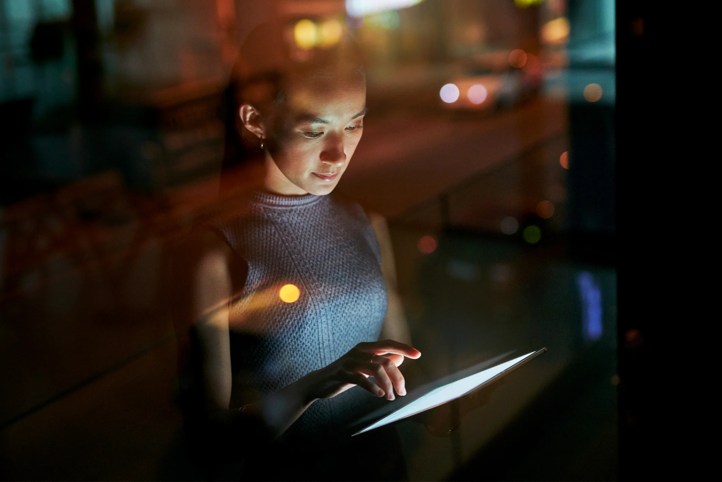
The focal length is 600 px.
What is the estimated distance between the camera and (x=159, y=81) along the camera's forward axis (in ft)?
27.8

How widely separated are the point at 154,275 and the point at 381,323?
3325 mm

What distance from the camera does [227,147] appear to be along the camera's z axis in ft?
3.94

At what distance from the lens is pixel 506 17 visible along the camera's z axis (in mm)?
21609

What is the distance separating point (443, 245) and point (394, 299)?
342cm

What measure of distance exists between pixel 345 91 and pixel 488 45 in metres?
22.3

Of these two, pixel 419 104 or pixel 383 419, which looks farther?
pixel 419 104

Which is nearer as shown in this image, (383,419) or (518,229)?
(383,419)

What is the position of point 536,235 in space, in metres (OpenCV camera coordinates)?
(1.37, -0.04, 4.69)

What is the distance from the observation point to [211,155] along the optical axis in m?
7.33

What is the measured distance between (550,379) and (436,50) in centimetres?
2200

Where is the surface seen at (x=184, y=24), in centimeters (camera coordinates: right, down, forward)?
(-250, -306, 851)

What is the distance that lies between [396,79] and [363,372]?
62.7 ft

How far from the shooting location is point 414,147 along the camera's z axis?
29.8ft

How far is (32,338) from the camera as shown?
3.20 m

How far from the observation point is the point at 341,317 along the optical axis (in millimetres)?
1166

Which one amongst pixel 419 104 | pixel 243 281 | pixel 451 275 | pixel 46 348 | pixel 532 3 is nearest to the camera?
pixel 243 281

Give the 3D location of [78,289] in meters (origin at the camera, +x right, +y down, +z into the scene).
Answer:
(-1.93, 0.34, 4.13)

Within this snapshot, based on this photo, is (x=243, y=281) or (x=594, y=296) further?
(x=594, y=296)

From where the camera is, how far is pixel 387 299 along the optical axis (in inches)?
52.1

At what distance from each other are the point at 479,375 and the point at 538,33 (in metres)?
10.9

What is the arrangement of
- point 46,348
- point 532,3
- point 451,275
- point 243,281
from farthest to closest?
point 532,3 > point 451,275 > point 46,348 > point 243,281

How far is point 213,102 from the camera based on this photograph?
24.5 feet
